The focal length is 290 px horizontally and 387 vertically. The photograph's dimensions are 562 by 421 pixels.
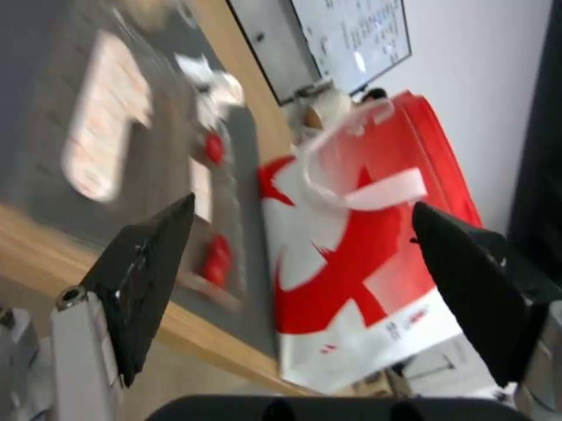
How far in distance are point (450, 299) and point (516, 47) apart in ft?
12.603

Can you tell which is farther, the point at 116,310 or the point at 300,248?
the point at 300,248

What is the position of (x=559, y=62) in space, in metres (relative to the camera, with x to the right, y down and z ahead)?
(2.859, -1.150, 2.883)

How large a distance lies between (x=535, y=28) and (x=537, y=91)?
0.546 m

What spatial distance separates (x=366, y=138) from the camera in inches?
15.14

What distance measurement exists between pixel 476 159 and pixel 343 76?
76.39 inches

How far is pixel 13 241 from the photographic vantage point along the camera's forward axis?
0.508ft

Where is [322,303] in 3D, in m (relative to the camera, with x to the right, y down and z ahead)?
(0.053, 0.087, 0.362)

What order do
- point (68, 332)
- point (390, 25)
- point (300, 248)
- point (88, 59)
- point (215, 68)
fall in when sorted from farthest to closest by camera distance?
point (390, 25) > point (215, 68) > point (300, 248) > point (88, 59) > point (68, 332)

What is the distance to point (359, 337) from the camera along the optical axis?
1.153ft

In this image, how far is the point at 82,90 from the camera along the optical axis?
224mm

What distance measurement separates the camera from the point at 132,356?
0.265 ft

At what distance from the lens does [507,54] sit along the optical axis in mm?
2902

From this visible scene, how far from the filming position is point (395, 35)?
2.879m

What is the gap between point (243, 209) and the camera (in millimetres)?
436

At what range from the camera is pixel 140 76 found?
29.7 cm

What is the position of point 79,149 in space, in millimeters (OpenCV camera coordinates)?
(-147, -35, 207)

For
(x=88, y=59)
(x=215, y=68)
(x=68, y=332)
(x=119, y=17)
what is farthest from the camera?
(x=215, y=68)

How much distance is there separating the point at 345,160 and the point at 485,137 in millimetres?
3929

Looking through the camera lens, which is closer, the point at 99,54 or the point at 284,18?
the point at 99,54

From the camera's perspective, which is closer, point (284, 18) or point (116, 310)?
point (116, 310)

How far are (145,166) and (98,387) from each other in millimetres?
234

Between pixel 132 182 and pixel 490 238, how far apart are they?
0.250 metres
